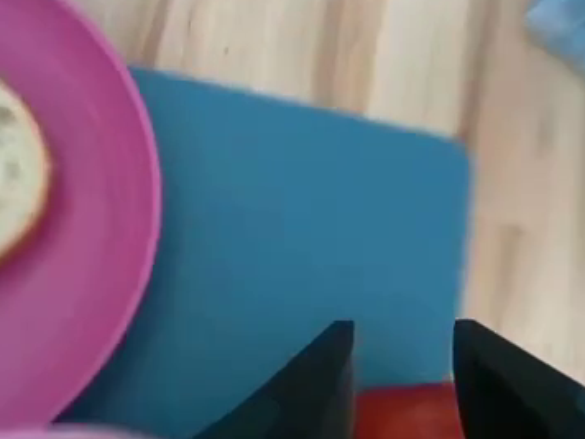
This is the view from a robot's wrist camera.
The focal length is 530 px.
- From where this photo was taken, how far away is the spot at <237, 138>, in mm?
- 238 mm, roughly.
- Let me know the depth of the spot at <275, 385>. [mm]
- It's 75 mm away.
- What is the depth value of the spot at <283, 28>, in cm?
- Roughly 25.3 cm from the viewpoint.
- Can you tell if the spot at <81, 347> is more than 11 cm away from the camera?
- Yes.
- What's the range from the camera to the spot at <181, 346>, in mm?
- I'd estimate 216 mm.
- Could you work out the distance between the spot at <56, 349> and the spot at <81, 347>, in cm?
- Roughly 1.0 cm.
